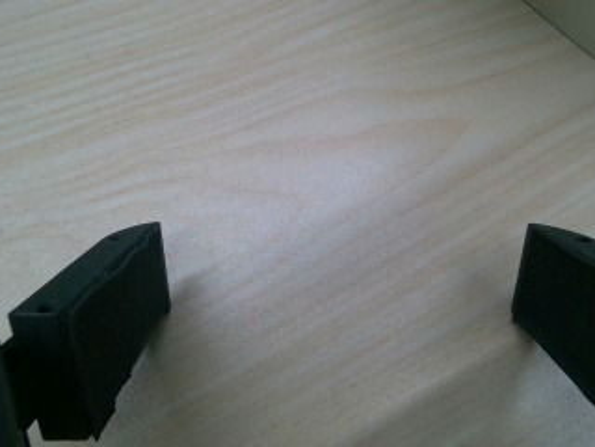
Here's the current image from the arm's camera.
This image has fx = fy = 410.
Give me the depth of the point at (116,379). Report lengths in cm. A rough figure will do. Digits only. 7
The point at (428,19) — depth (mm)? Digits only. 149
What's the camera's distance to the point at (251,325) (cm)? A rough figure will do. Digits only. 10
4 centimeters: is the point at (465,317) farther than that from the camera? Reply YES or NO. YES
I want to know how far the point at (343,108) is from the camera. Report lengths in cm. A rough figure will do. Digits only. 13
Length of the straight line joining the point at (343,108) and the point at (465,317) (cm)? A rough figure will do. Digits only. 7
